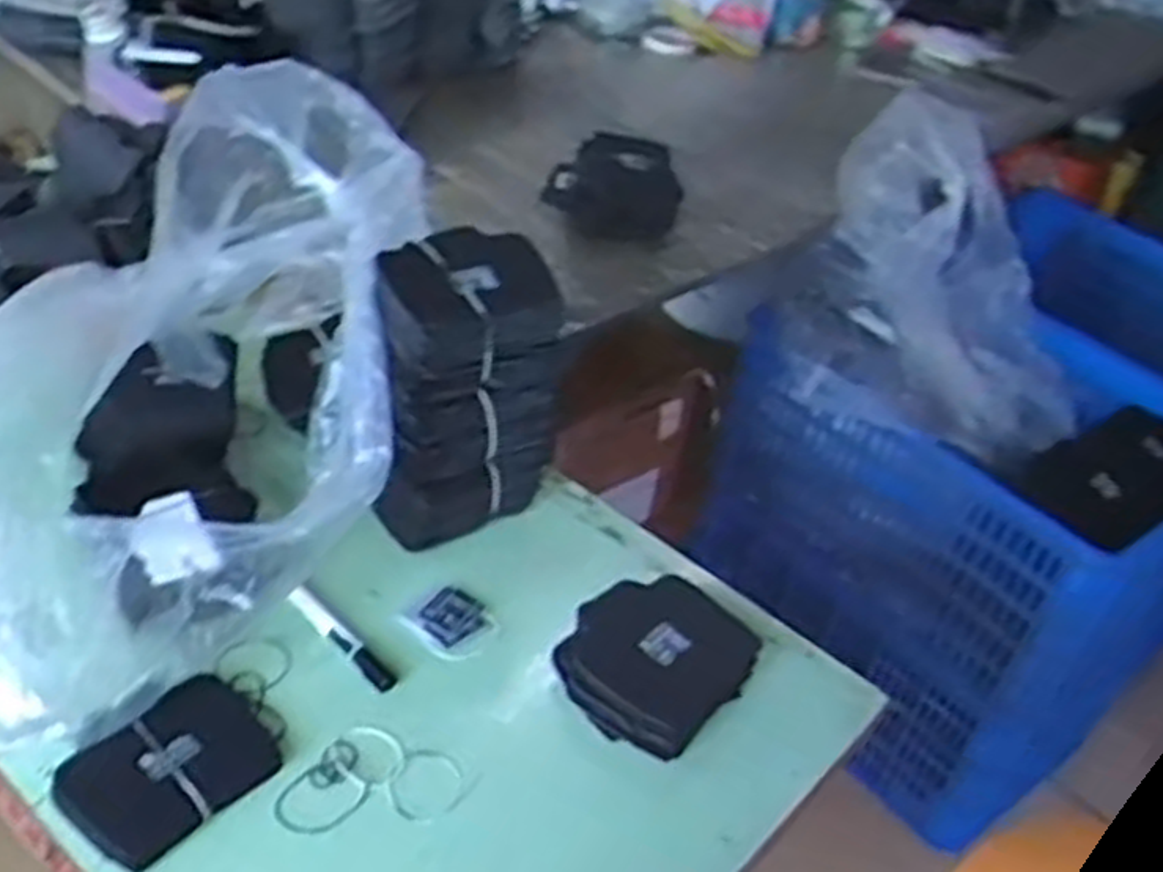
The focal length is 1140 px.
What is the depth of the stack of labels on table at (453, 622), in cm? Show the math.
Edge pixels: (423, 596), (476, 652)
Physical size parallel to the image plane ≈ 6.1 cm
Size in the image = √((476 − 423)² + (652 − 596)²) = 77 px
Distance from the camera = focal length × physical size / size in the image = 1140 × 6.1 / 77 = 90.3 cm
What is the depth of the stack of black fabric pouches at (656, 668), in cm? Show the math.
Edge pixels: (714, 599), (593, 723)
Physical size parallel to the image plane ≈ 13.4 cm
Size in the image = √((714 − 593)² + (723 − 599)²) = 173 px
Distance from the camera = focal length × physical size / size in the image = 1140 × 13.4 / 173 = 88.3 cm
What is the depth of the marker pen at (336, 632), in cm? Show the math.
Edge pixels: (294, 591), (393, 688)
Physical size parallel to the image plane ≈ 10.7 cm
Size in the image = √((393 − 294)² + (688 − 591)²) = 139 px
Distance from the camera = focal length × physical size / size in the image = 1140 × 10.7 / 139 = 87.8 cm
